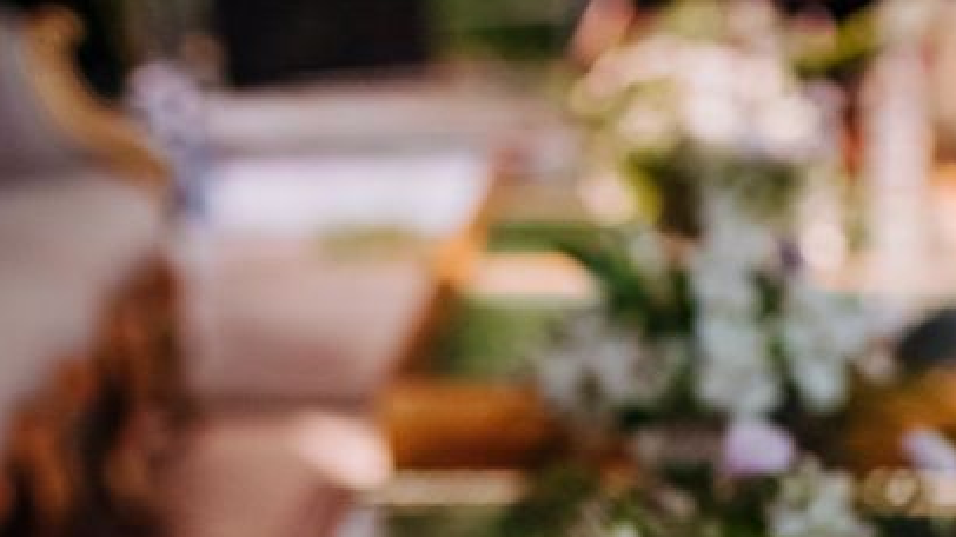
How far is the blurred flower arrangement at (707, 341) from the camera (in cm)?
184.1
